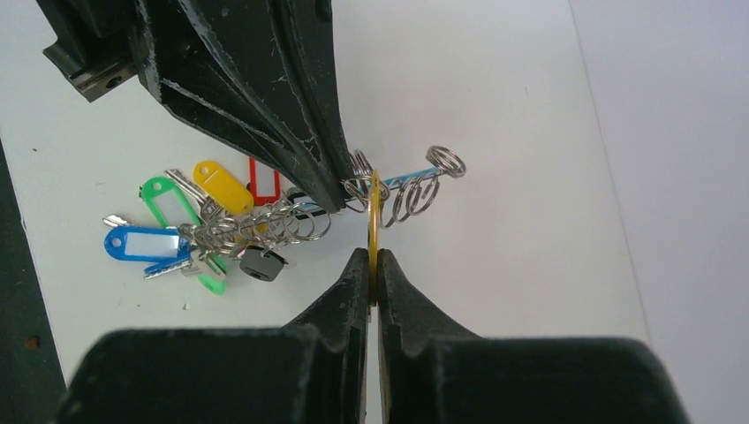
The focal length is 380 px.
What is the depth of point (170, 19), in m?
0.10
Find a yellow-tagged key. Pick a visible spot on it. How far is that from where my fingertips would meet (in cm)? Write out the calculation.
Where the fingertips would meet: pixel (373, 256), depth ~ 14.9 cm
Yellow-tagged key: pixel (224, 189), depth ~ 27.0 cm
Forward = object depth - fingertip depth = 27.0 - 14.9 = 12.1 cm
Right of the fingertips ~ -10.7 cm
Down from the fingertips ~ -3.4 cm
Straight-line distance = sqrt(forward**2 + right**2 + down**2) = sqrt(12.1**2 + (-10.7)**2 + (-3.4)**2) = 16.5 cm
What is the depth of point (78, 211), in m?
0.23
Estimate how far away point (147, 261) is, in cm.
24.9
